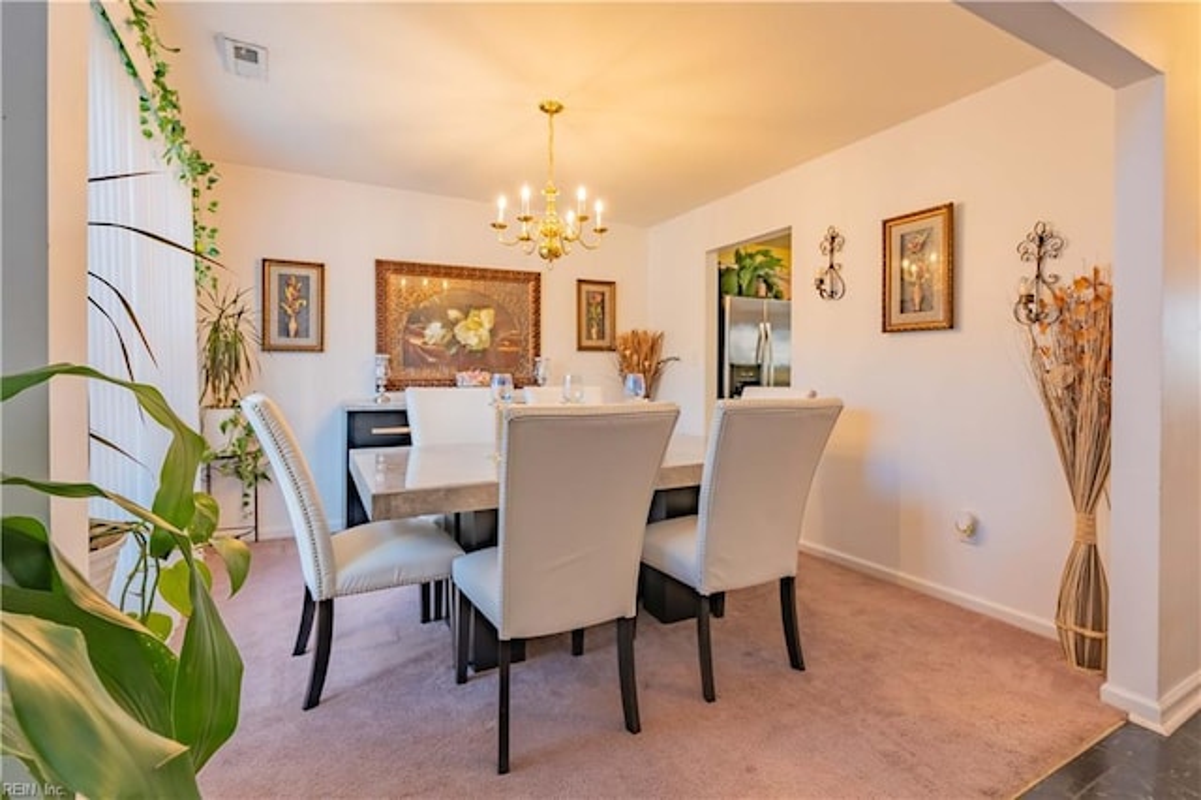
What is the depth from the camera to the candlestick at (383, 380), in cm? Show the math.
Opposite edges: (381, 353), (381, 402)
True size across the line of sight ≈ 34.8 cm
Size in the image = 402 - 353 = 49 px
Focal length ≈ 570 px
Depth = focal length · true size / size in the image = 570 · 34.8 / 49 = 404.8 cm
